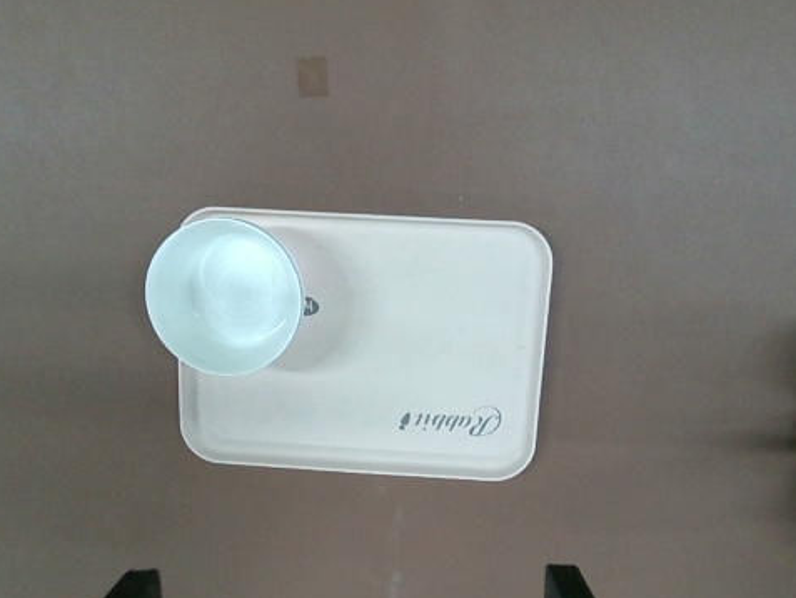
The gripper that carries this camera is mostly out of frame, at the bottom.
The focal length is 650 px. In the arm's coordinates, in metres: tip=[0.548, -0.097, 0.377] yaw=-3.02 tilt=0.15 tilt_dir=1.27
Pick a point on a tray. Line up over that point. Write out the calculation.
Tray: at (426, 344)
Where the gripper would land: (413, 305)
Gap right in the image ≈ 0.011 m
Gap up in the image ≈ -0.034 m
Image right, in the arm's axes = (cos(yaw), sin(yaw)) = (cos(-3.02), sin(-3.02)) = (-0.993, -0.121)
Image up, in the arm's axes = (-sin(yaw), cos(yaw)) = (0.121, -0.993)
Move = gap right · image right + gap up · image up = 0.011 · (-0.993, -0.121) + (-0.034) · (0.121, -0.993) = (-0.015, 0.032) m
Target = tip + move = (0.548, -0.097) + (-0.015, 0.032) = (0.533, -0.065) m
Distance to move = √((-0.015)² + 0.032²) = 0.035 m
Lined up to begin with (within 0.02 m)? 0.035 ≥ 0.02, so no
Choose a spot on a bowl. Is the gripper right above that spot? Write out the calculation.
Bowl: at (222, 293)
Where the gripper would land: (413, 305)
Gap right in the image ≈ -0.154 m
Gap up in the image ≈ 0.015 m
Image right, in the arm's axes = (cos(yaw), sin(yaw)) = (cos(-3.02), sin(-3.02)) = (-0.993, -0.121)
Image up, in the arm's axes = (-sin(yaw), cos(yaw)) = (0.121, -0.993)
Move = gap right · image right + gap up · image up = -0.154 · (-0.993, -0.121) + 0.015 · (0.121, -0.993) = (0.155, 0.004) m
Target = tip + move = (0.548, -0.097) + (0.155, 0.004) = (0.703, -0.093) m
Distance to move = √(0.155² + 0.004²) = 0.155 m
Lined up (within 0.02 m)? 0.155 ≥ 0.02, so no
